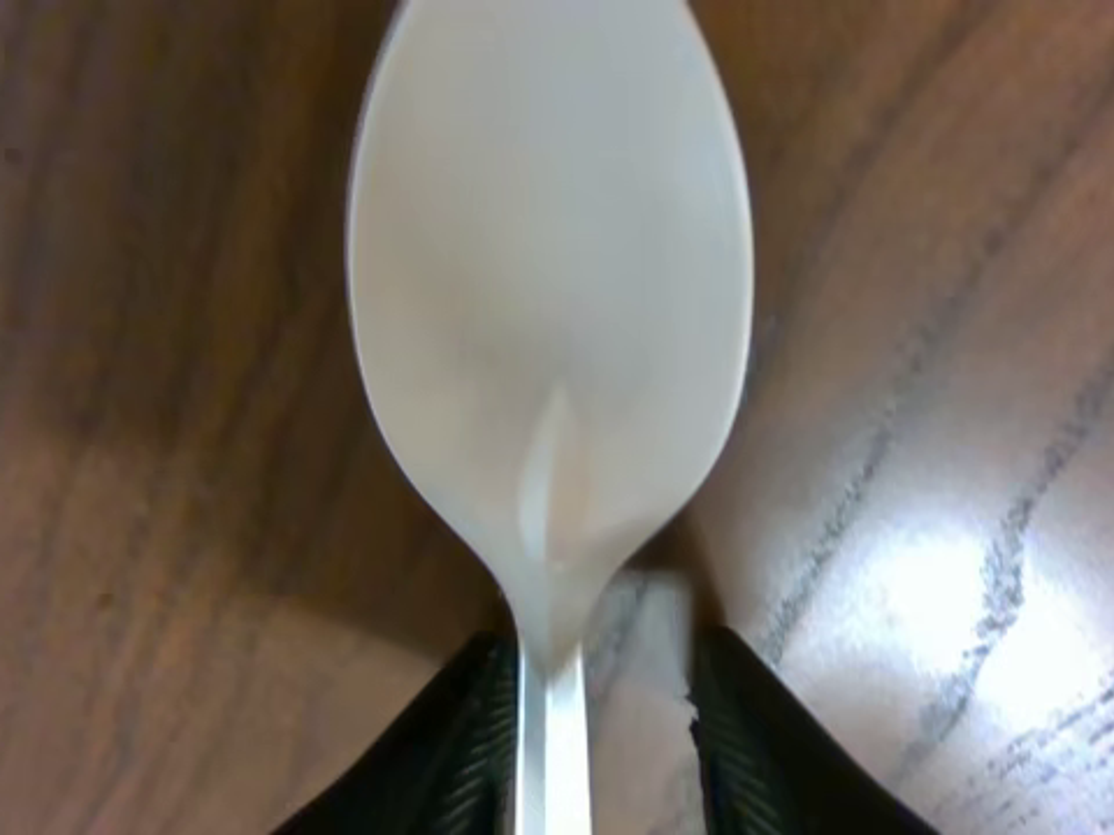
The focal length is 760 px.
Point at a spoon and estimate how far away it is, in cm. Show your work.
Pixel: (548, 247)
Edge pixels: (377, 417), (732, 417)
Size in pixels = 732 − 377 = 355 px
Actual size ≈ 3.5 cm
Depth = focal length × actual size / size in pixels = 760 × 3.5 / 355 = 7.5 cm
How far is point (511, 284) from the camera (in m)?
0.070
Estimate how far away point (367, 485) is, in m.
0.088
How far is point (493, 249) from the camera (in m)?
0.069
